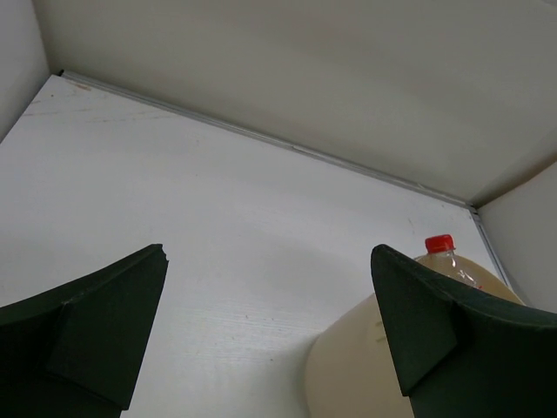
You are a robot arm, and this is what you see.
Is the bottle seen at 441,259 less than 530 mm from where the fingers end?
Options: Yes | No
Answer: Yes
